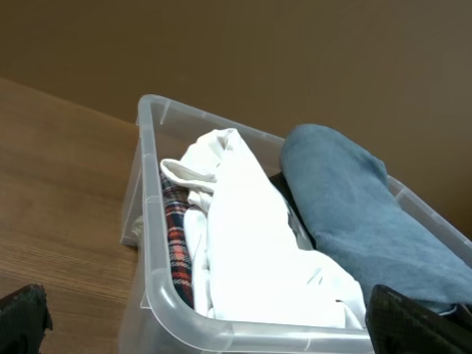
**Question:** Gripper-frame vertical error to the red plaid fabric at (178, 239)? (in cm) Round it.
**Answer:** Move 7 centimeters down.

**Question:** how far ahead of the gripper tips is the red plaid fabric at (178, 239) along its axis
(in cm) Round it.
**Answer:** 12 centimeters from the fingertips.

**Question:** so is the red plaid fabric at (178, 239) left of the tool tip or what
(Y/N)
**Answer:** Y

